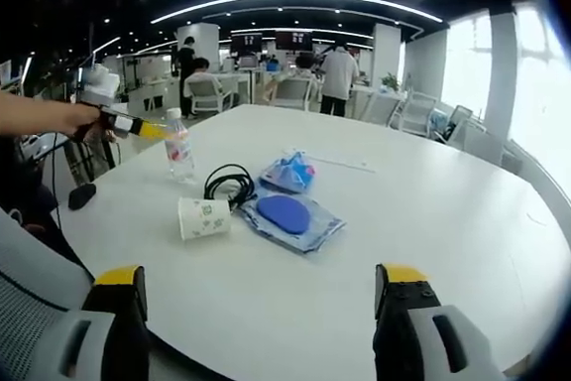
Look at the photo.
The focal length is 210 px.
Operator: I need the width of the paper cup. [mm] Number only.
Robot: 59
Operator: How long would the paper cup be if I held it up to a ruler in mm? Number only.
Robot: 82
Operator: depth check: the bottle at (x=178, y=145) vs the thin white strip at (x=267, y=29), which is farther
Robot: thin white strip
